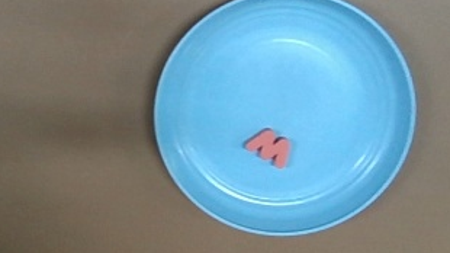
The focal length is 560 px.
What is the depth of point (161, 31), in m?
0.448
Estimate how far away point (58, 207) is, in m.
0.500
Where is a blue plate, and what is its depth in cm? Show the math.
Pixel: (283, 111)
Edge pixels: (156, 112), (414, 112)
Apparent span = 414 − 156 = 258 px
Actual span ≈ 19.6 cm
Distance = focal length × actual span ÷ apparent span = 560 × 19.6 ÷ 258 = 42.5 cm
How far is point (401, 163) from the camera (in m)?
0.430
